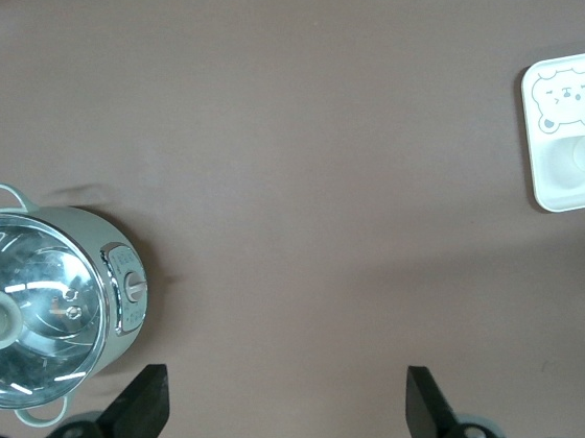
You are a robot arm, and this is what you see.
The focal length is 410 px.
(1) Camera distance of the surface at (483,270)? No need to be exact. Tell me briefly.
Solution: Roughly 600 mm from the viewpoint.
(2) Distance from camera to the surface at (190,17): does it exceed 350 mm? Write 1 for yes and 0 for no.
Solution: 1
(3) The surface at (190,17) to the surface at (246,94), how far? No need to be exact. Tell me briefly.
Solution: Close to 136 mm.
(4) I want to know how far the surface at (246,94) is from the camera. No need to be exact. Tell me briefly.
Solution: About 605 mm from the camera.
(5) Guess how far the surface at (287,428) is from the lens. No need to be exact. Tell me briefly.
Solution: Estimated at 626 mm.
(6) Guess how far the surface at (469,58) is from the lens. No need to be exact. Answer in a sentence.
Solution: That's 588 mm.
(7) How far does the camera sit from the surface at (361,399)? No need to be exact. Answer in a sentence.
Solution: The camera is 618 mm from the surface at (361,399).
